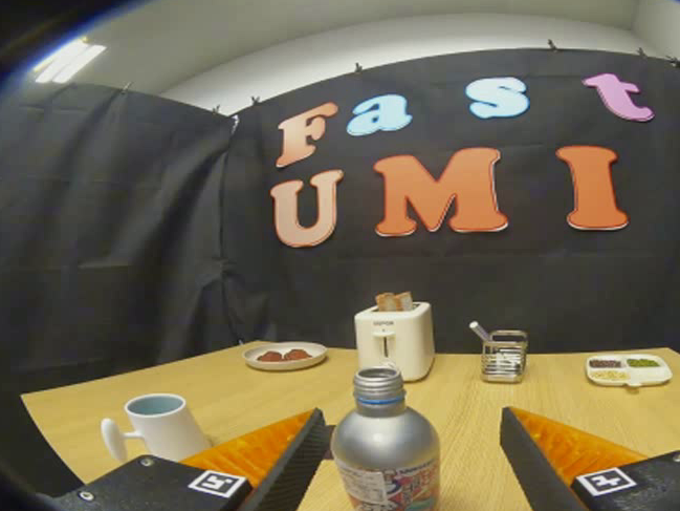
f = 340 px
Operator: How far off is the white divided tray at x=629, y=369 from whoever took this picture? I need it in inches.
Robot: 16.7
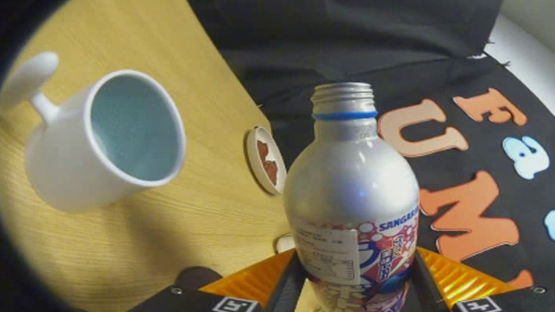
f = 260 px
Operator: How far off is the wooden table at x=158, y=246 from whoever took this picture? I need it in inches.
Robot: 8.5
